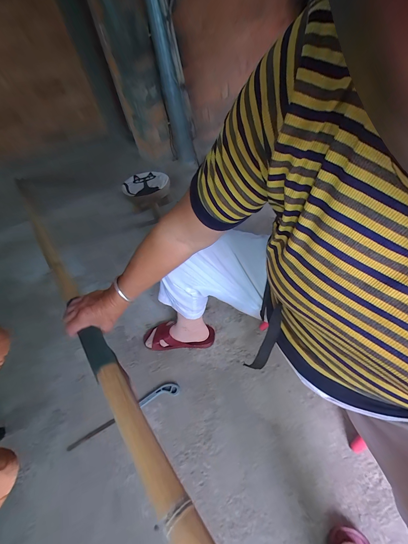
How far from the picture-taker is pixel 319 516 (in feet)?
1.64

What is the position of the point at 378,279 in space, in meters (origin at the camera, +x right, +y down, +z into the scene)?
(0.148, 0.006, 0.194)

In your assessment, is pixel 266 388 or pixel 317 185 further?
pixel 266 388

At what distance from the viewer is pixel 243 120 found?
0.22 meters

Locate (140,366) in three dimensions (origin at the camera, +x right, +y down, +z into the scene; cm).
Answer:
(-21.3, 31.7, 76.3)

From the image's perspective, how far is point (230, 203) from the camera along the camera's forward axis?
27.2 centimetres

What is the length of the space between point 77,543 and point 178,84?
1.73 metres

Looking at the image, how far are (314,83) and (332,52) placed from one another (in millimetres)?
19

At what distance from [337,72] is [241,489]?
766mm

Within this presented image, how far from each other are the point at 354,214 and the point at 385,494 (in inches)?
27.19

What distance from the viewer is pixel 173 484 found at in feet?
0.83

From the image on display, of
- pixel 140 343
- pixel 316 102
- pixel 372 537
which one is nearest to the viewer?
pixel 316 102

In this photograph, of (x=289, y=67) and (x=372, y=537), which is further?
(x=372, y=537)

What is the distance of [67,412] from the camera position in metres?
0.71

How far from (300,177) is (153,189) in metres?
1.11

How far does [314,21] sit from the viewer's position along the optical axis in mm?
162

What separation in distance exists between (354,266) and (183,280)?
360 mm

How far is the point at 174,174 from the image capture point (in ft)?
5.01

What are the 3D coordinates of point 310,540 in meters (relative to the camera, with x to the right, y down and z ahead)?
(0.223, 0.565, 0.480)

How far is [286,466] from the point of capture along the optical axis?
22.22 inches

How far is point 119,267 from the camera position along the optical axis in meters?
1.17

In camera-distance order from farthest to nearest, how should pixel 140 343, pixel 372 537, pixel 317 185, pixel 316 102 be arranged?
pixel 140 343 → pixel 372 537 → pixel 317 185 → pixel 316 102

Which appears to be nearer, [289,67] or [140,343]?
[289,67]
